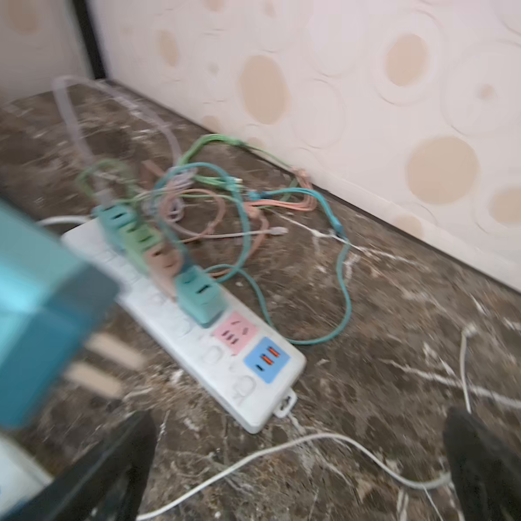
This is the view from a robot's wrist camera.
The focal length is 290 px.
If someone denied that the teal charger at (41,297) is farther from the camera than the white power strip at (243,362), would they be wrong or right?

Right

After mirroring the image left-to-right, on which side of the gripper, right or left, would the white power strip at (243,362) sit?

Right

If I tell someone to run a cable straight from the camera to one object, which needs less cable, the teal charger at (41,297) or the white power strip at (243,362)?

The teal charger

